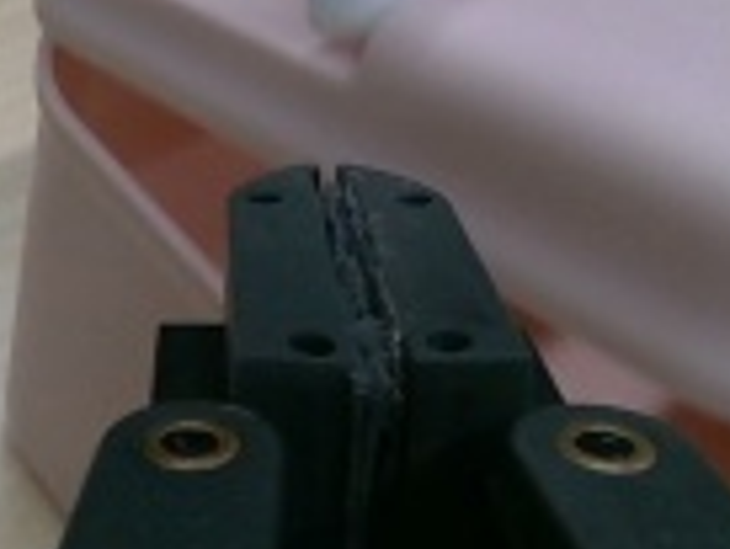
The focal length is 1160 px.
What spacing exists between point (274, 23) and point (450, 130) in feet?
0.138

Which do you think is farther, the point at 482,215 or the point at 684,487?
the point at 482,215

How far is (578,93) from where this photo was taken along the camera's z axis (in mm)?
123

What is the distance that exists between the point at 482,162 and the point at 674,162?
0.78 inches

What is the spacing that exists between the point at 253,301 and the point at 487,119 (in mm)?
40

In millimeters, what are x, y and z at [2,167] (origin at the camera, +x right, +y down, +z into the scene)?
(-110, -32, 339)

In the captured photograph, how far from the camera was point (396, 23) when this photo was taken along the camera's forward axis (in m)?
0.131

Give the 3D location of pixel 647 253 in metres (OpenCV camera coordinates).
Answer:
(0.029, -0.003, 0.127)

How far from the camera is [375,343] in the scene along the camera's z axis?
8.7 centimetres

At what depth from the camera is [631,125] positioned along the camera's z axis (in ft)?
0.408

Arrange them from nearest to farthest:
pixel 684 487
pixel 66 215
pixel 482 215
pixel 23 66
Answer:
pixel 684 487, pixel 482 215, pixel 66 215, pixel 23 66

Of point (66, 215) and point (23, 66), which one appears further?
point (23, 66)

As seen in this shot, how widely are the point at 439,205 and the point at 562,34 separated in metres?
0.029

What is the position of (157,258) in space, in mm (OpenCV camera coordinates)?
(-36, -3, 194)

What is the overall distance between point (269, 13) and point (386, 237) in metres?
0.069

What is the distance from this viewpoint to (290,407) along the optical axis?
81 mm

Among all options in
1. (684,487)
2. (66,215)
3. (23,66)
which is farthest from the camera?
(23,66)

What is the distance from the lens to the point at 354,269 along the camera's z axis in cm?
9.6

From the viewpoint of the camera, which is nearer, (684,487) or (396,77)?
(684,487)

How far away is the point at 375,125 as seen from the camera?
0.134 meters

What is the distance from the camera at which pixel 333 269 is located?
94 millimetres

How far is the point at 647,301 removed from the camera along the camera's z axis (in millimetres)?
123

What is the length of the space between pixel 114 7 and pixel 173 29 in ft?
0.043
